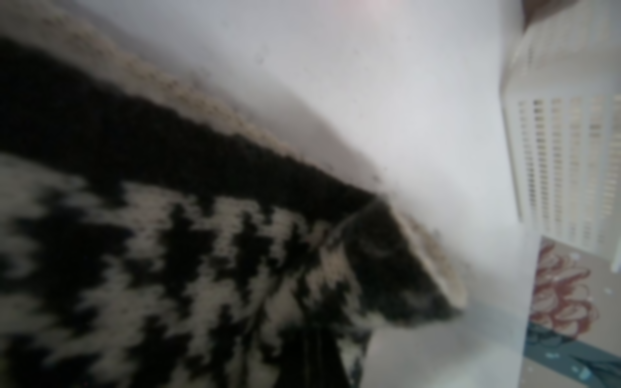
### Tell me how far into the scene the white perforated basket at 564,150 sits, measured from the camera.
10.1 inches

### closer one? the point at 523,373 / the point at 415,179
the point at 415,179

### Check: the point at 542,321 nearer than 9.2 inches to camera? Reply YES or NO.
NO

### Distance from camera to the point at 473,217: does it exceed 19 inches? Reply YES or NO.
NO

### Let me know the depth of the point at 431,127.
6.8 inches

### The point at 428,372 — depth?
8.1 inches

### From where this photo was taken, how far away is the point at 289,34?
3.6 inches

